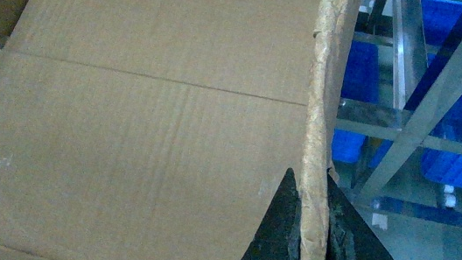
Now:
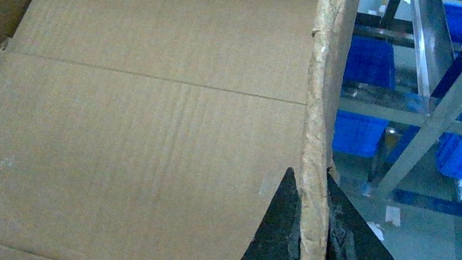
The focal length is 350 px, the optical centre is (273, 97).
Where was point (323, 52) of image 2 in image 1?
moved
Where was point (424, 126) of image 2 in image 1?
[397, 139]
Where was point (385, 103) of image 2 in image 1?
[355, 116]
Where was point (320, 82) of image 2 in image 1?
moved
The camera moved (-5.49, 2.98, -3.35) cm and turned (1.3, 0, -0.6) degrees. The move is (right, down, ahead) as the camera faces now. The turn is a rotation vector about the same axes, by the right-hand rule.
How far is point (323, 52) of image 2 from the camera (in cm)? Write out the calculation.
In image 1: it moved, so can't triangulate
Estimated depth ≈ 7.6 cm
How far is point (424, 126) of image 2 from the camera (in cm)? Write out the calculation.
In image 1: (397, 139)
Lens distortion: small
Corrected for the turn = (397, 139) rotated by (-1.3, 0, 0.6) degrees = (397, 148)
Disparity in x = 397 - 424 = -27 px
Pixels from centre = 397 - 273 = 124 px
Depth = (focal length * move right - pixels from centre * move ahead) / disparity = (350 * (-5.49) - 124 * (-3.35)) / (-27) = (-1921.5 - (-415.4)) / (-27) = -1506.1 / (-27) = 55.8 cm
